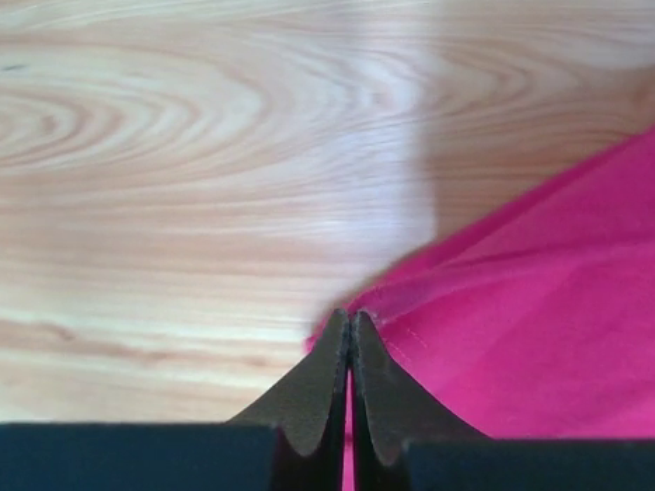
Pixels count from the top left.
- depth at the surface at 493,98 (inches): 7.8
- depth reading for the surface at 382,162 (inches): 8.6
- the surface at 248,31 distance from the surface at 293,476 (inches): 7.8
- depth to the surface at 624,427 (inches): 9.2
- the surface at 248,31 observed depth (inches): 8.3
- depth reading for the surface at 613,180 (inches): 7.7
